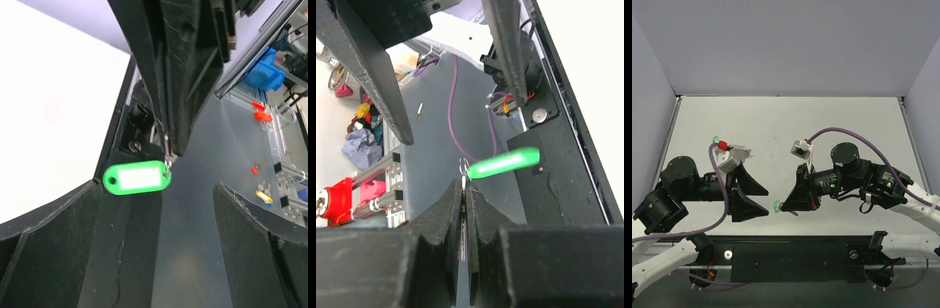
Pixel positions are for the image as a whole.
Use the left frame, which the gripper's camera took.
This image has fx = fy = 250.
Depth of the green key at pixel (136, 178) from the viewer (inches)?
The depth is 6.7 inches.
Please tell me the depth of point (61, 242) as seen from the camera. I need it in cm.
It's about 9.6 centimeters away.
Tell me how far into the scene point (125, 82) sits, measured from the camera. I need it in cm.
Estimated at 70.2 centimeters.
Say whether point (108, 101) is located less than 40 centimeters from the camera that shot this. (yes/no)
no
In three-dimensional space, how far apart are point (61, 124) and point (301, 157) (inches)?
Straight line: 98.0 inches.
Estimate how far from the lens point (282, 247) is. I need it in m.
Estimated at 0.059 meters.
